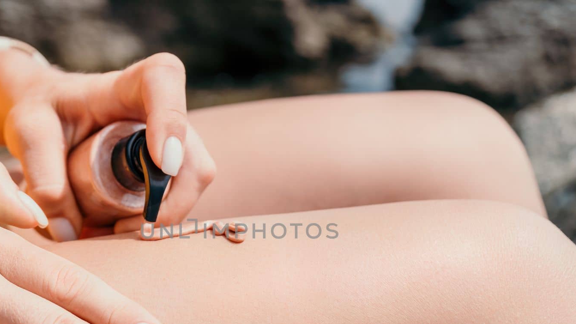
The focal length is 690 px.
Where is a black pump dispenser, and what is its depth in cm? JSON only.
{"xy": [140, 171], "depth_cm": 28.1}
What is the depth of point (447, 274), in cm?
25.4
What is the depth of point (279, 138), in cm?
36.2
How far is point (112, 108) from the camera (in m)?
0.31
